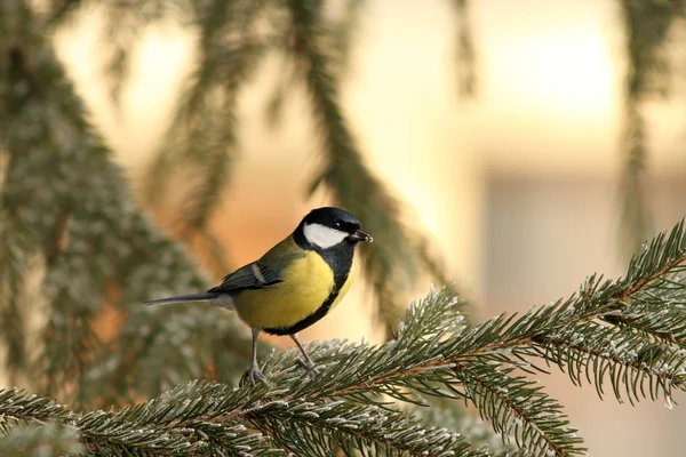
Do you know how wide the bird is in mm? The bird: about 71 mm.
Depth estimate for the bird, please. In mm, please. It's roughly 706 mm from the lens.
